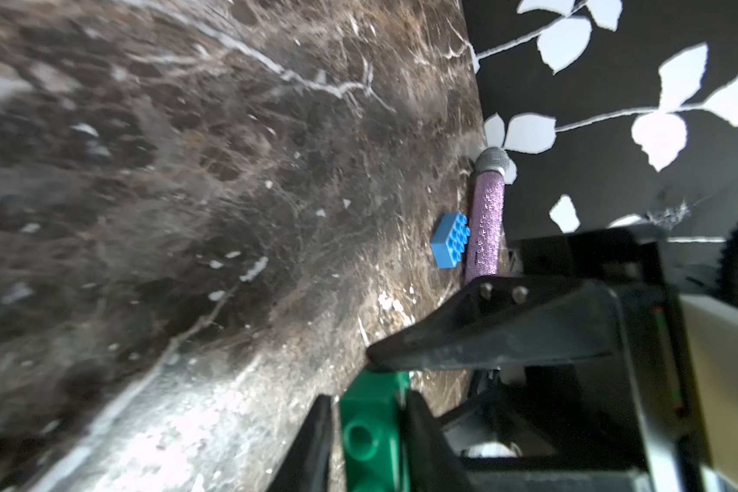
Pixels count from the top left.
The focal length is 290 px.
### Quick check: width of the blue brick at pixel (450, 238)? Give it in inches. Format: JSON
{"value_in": 1.5}

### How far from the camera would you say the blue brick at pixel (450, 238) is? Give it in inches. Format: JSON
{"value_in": 12.5}

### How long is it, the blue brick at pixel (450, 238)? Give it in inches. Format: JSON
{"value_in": 2.7}

